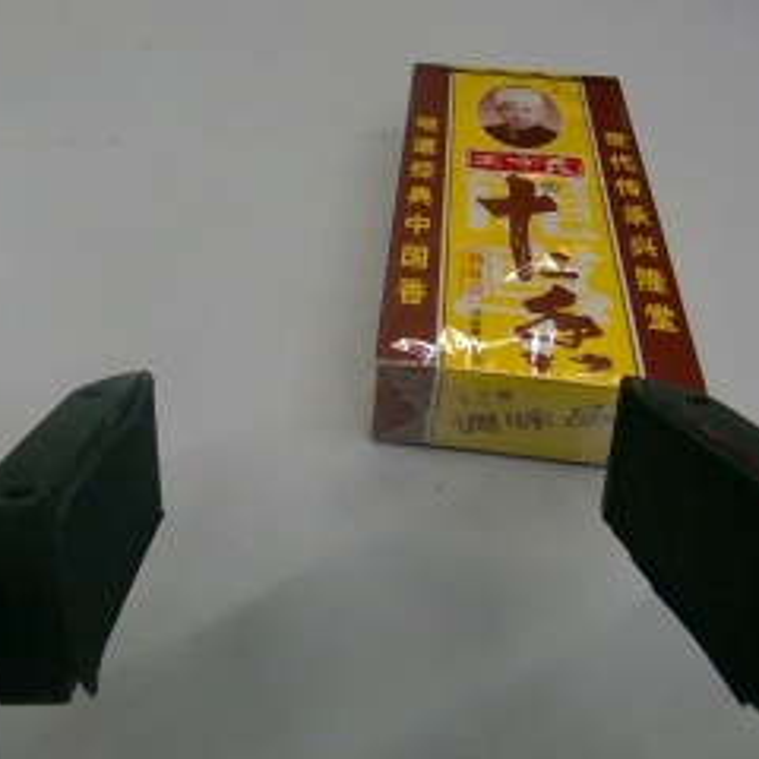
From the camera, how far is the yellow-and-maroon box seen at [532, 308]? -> Depth: 13.1 centimetres.
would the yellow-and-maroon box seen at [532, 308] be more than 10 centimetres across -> No
